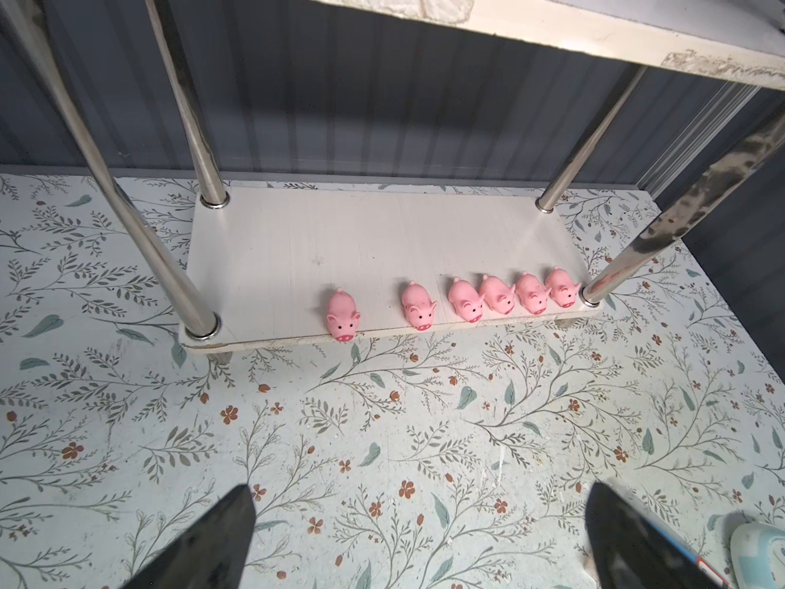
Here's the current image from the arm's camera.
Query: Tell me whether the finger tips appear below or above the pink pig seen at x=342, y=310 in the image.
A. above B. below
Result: B
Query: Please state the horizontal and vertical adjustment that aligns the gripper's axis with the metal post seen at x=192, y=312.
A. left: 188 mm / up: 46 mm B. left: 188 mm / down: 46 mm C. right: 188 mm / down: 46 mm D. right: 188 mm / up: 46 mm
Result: B
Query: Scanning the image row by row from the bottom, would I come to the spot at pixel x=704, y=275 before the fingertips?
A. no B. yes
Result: A
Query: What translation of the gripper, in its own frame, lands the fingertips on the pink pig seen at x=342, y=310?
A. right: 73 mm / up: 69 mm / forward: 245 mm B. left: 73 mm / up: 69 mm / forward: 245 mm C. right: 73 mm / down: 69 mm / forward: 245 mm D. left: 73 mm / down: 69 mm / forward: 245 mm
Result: D
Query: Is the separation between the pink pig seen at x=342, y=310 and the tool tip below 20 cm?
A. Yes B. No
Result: B
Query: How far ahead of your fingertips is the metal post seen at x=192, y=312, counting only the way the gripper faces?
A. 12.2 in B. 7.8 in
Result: B
